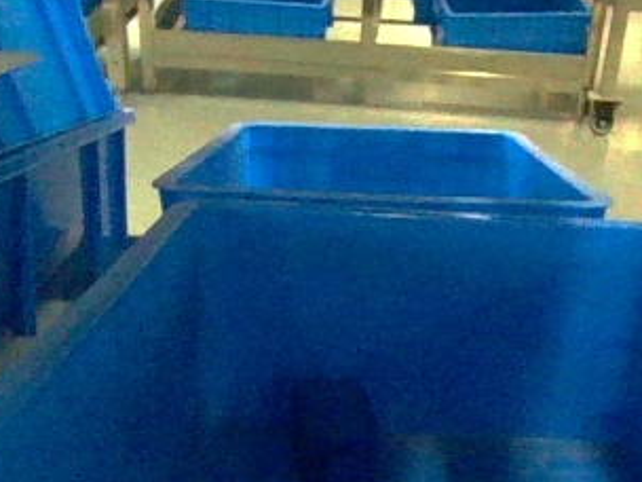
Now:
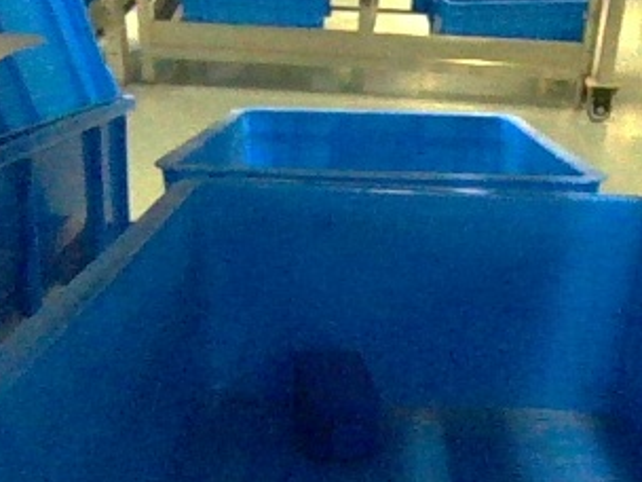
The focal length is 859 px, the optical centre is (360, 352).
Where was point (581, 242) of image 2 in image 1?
[587, 269]
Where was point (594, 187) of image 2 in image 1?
[600, 212]
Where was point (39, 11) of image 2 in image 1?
[37, 25]
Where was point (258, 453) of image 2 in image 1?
out of view
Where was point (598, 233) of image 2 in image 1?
[604, 260]
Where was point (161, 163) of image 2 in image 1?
[158, 183]
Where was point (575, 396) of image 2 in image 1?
[579, 425]
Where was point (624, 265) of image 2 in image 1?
[630, 293]
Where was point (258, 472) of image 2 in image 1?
out of view
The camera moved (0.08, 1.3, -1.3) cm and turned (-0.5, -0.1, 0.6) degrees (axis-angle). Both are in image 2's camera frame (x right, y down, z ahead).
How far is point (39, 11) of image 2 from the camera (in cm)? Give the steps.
Same point in image 1: (37, 25)
Lens distortion: small
Without the rotation = (37, 25) rotated by (0.5, 0.1, -0.6) degrees = (34, 20)
Shift in y = 20 − 11 = 9 px, too small to triangulate
Depth by eye ≈ 77.8 cm
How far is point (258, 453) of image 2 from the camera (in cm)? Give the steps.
Same point in image 1: out of view, so can't triangulate
Depth by eye ≈ 53.9 cm
